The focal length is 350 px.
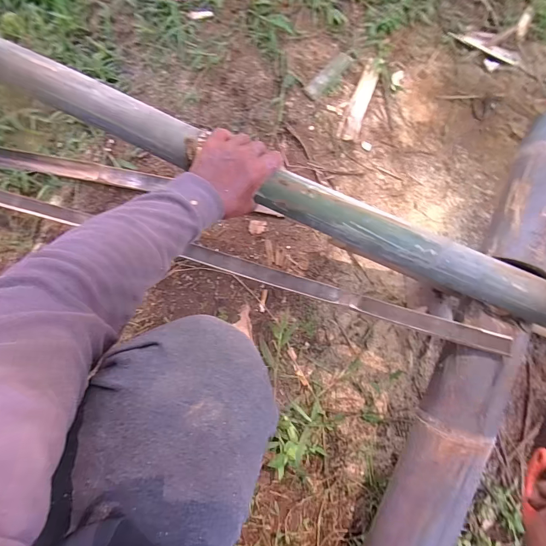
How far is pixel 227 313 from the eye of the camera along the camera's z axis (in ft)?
2.10

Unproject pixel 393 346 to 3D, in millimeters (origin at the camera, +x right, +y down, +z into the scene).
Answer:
(218, 133, 633)

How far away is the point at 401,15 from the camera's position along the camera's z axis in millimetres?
807

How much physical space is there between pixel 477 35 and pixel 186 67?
68.8 cm

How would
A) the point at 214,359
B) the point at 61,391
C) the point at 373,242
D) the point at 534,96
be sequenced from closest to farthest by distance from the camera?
the point at 61,391 → the point at 214,359 → the point at 373,242 → the point at 534,96

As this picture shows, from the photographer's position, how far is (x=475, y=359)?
462mm

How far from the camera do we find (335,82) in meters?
0.77

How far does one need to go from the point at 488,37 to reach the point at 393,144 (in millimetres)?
392

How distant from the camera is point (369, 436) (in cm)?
58.5

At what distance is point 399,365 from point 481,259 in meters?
0.26

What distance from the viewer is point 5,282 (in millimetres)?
240

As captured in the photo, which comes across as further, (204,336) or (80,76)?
(80,76)

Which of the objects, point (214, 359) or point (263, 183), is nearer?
point (214, 359)

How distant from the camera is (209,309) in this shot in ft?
2.10

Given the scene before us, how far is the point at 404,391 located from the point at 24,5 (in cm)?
114.2

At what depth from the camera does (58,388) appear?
200 mm

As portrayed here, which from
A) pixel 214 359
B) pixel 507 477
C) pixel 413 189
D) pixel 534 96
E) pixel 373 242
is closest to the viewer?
pixel 214 359

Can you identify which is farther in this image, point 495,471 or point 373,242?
point 495,471

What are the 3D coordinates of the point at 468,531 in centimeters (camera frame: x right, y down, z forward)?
(31.3, 41.5, 55.9)

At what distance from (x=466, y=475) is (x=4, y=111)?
1039 millimetres

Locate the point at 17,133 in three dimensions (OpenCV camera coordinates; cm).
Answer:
(-52.4, -28.5, 71.4)

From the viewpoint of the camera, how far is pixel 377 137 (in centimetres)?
74.8

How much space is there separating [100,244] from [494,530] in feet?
2.33
